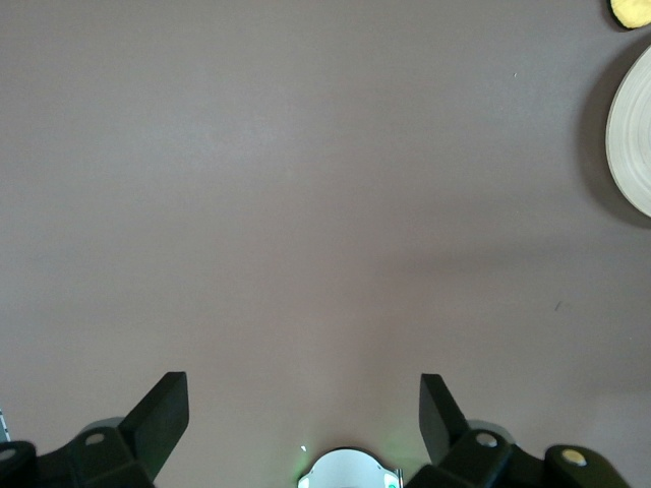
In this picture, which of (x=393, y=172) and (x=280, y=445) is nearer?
(x=393, y=172)

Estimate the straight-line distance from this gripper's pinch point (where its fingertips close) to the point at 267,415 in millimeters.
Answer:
624

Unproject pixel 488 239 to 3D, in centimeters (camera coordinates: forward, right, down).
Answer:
(64.0, 26.0, -1.5)

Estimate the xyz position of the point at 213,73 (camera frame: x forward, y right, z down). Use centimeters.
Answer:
(60.2, -17.8, -26.9)

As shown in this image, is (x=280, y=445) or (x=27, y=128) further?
(x=280, y=445)

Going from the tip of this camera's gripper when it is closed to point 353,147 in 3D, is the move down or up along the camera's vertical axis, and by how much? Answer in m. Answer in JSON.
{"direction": "up", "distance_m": 0.219}

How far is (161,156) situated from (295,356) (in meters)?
0.41

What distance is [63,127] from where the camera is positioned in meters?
0.63

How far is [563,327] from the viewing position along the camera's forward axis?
26.25 inches

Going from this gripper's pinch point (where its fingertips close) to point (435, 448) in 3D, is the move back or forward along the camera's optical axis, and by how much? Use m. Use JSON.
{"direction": "back", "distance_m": 0.037}

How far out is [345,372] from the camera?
0.70 meters

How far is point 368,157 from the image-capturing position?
2.028 ft

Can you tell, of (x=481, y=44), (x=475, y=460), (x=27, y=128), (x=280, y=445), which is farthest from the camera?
(x=280, y=445)

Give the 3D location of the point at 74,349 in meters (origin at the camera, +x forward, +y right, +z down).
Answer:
(0.716, -0.465, 0.185)

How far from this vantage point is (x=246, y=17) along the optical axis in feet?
1.91

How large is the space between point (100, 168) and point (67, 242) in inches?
5.72

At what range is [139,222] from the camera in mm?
659

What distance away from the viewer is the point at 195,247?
664mm

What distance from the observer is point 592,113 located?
1.943ft

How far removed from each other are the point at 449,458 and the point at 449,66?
0.60 m

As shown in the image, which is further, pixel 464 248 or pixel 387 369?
pixel 387 369

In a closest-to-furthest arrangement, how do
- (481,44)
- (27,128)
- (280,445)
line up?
(481,44)
(27,128)
(280,445)

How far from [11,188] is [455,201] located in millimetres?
735

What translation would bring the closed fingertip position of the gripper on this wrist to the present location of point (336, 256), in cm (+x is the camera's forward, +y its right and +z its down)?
(49.2, 2.3, -4.8)

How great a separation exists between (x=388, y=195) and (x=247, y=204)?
0.23m

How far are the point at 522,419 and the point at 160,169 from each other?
76.5 centimetres

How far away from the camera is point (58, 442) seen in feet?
2.50
